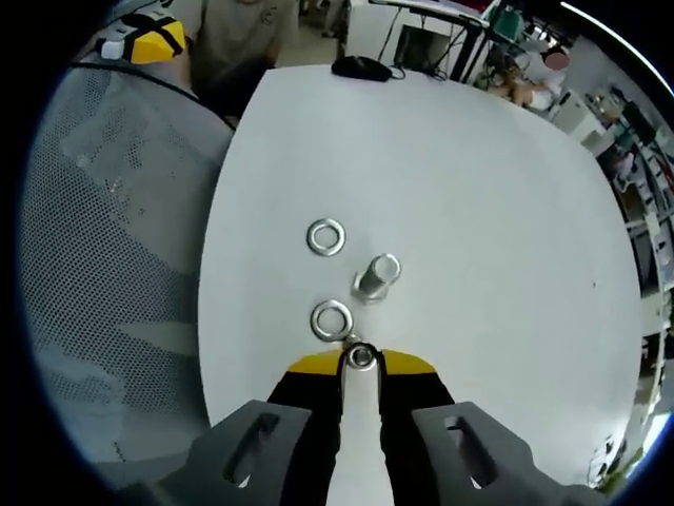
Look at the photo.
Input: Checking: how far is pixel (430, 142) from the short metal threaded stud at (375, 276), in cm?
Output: 23 cm.
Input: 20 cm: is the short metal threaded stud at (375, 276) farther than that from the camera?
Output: No.
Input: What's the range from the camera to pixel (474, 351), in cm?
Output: 18 cm.
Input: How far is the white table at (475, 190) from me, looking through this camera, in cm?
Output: 25 cm.
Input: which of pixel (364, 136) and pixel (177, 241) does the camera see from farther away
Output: Pixel (364, 136).
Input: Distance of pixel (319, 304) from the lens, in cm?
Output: 18 cm.
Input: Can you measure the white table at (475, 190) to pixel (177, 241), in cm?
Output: 36 cm.
